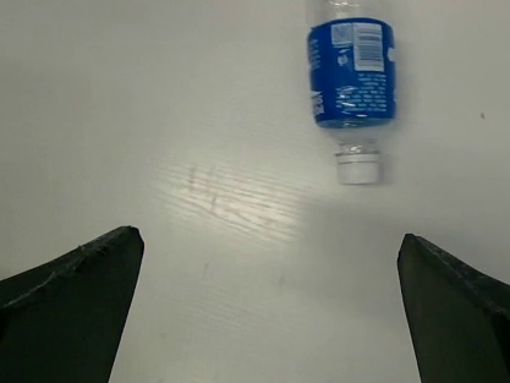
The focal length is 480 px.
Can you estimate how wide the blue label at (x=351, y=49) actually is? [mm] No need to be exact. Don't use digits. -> fifty-seven millimetres
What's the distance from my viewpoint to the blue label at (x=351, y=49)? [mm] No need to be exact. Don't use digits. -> three hundred seventeen millimetres
